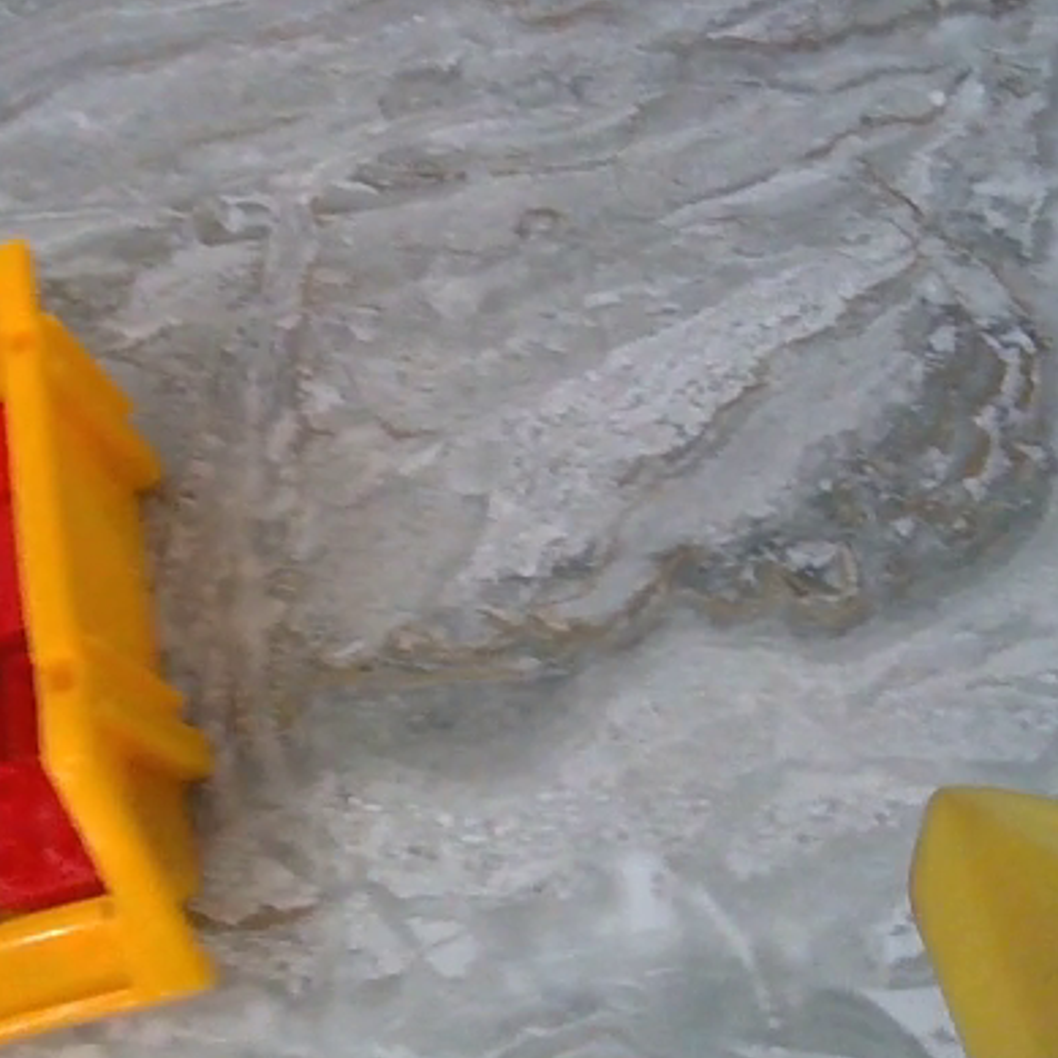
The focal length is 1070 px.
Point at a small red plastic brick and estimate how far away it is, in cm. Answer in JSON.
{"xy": [36, 860], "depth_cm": 23.4}
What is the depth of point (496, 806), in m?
0.255
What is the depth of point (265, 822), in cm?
26.7
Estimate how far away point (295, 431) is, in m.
0.319
